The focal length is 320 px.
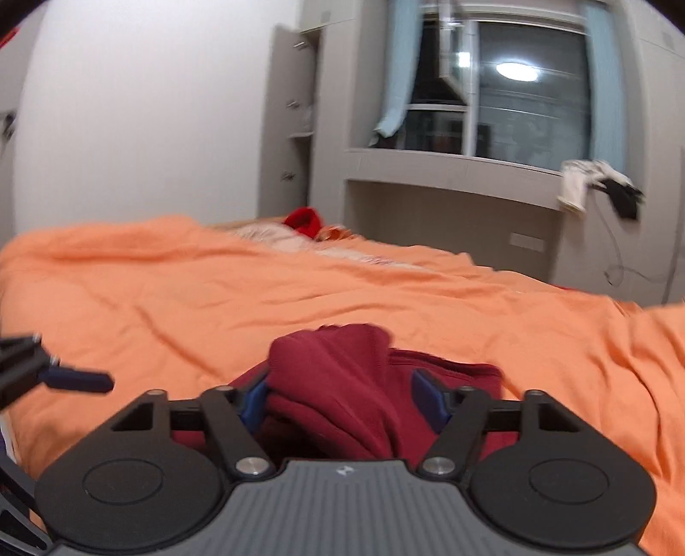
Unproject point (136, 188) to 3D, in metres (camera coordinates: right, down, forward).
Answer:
(-1.223, -0.642, 1.468)

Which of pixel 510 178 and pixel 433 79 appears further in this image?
pixel 433 79

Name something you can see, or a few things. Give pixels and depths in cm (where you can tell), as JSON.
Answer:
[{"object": "bedcover", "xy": [171, 299], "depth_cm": 45.2}, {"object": "garment", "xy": [342, 364]}]

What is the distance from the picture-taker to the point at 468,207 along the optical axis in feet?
7.167

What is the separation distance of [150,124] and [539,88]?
287.2cm

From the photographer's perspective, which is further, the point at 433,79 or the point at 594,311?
the point at 433,79

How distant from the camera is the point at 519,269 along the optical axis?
6.872 ft

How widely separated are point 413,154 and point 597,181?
3.703 ft

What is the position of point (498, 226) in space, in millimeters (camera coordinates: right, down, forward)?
(1118, -536, 2111)

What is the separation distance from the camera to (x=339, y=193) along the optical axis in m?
2.118

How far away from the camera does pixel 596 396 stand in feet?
0.805

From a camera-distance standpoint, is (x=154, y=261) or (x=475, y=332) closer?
(x=475, y=332)

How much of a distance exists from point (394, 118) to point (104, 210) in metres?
2.018

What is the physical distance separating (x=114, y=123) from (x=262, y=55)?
1.216 metres

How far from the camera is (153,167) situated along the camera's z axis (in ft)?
4.948

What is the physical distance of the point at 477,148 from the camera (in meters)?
2.254

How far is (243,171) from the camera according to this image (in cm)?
205.7

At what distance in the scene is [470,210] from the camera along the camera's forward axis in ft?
7.176
